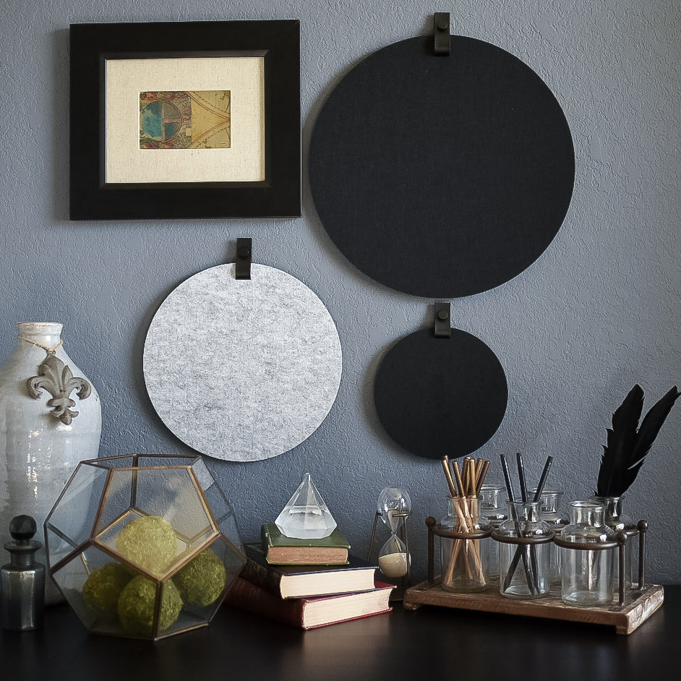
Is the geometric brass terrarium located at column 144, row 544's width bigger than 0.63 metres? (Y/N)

N.

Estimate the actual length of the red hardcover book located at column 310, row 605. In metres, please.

Approx. 0.23 metres.

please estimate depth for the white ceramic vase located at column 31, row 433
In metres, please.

Approx. 1.79 metres.

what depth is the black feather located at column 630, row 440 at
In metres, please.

Approx. 1.81 metres.

